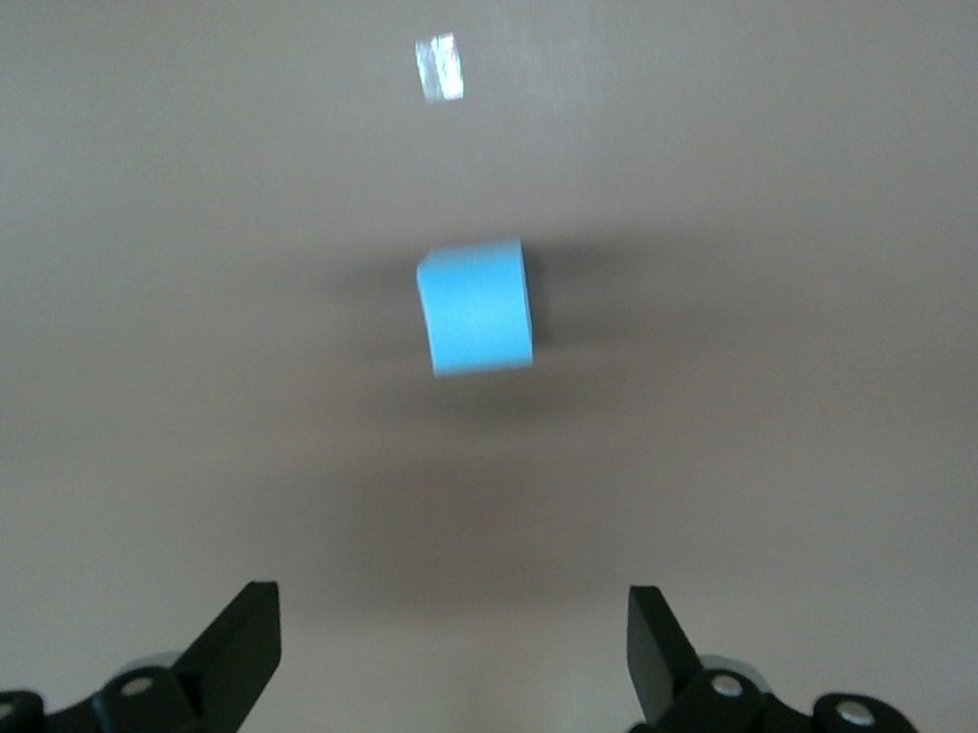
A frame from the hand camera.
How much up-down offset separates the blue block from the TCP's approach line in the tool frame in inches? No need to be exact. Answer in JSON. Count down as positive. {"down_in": -4}
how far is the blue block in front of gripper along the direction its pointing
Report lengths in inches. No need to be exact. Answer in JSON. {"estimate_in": 7}
